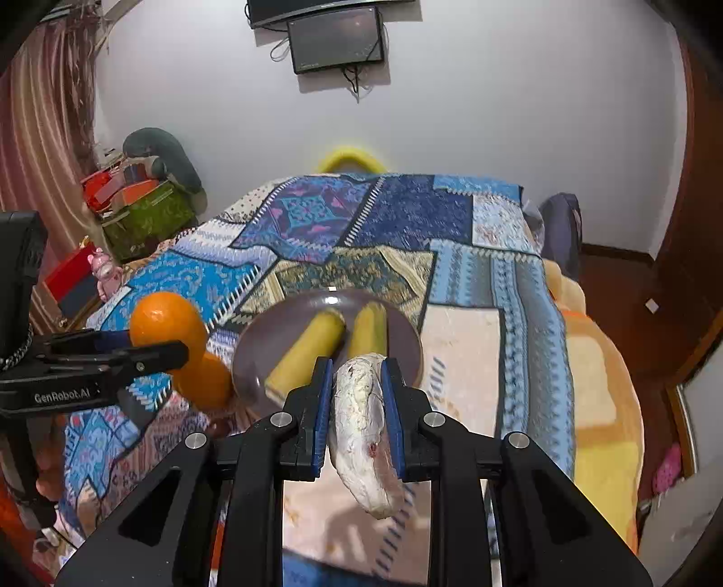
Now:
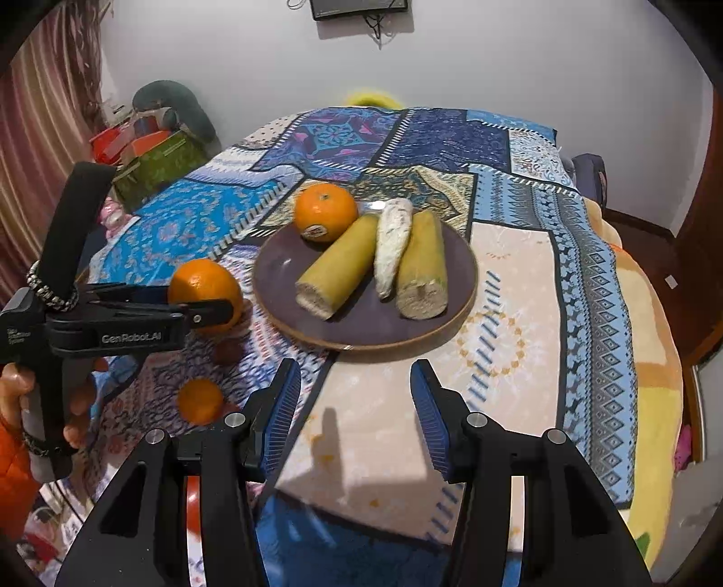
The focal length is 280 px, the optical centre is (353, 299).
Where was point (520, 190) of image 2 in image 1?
[478, 263]
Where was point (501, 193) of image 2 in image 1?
[459, 269]
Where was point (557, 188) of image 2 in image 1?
[516, 255]
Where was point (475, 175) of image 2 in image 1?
[435, 253]
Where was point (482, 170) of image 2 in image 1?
[442, 246]
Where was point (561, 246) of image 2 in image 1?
[510, 325]
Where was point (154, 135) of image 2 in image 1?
[143, 184]
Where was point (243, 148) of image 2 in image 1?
[224, 220]
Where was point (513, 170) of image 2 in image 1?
[474, 241]
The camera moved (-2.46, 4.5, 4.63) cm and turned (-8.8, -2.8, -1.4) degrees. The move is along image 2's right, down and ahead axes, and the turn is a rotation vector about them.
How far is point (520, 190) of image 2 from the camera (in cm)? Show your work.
Same point in image 1: (478, 263)
Lens distortion: too large to triangulate
Estimated depth: about 31.8 cm
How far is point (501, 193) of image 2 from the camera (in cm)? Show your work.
Same point in image 1: (459, 269)
Lens distortion: too large to triangulate
Estimated depth: about 31.8 cm
